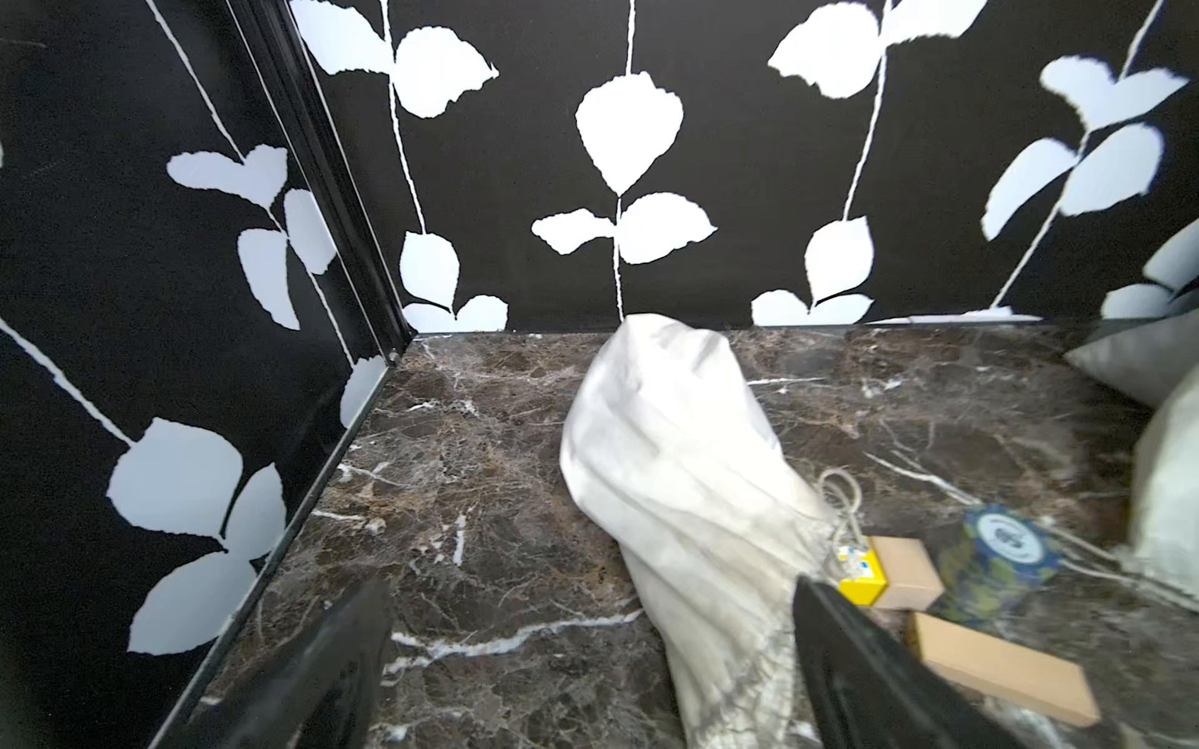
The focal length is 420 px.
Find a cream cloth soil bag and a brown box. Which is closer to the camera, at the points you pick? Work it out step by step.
Cream cloth soil bag: at (676, 472), depth ≈ 25.9 cm
Brown box: at (1043, 682), depth ≈ 22.0 cm
Compare the depths: 22.0 < 25.9
Closer: brown box
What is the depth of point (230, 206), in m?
0.33
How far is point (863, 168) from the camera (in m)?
0.41
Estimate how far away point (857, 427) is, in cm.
37.1
